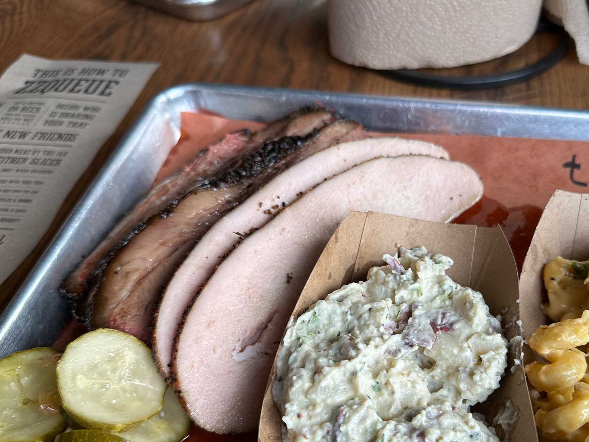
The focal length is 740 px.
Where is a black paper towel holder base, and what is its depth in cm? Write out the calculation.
Location: (490, 78)
Endpoints: (374, 70), (566, 51)
Span in the image = sqrt((566 - 374)^2 + (70 - 51)^2) = 193 px
Physical span ≈ 12.3 cm
Depth = focal length * physical span / span in the image = 740 * 12.3 / 193 = 47.2 cm
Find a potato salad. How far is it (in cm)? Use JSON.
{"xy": [395, 387], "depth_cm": 27.0}
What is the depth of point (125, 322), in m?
0.320
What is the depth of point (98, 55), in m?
0.521
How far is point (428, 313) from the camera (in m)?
0.292
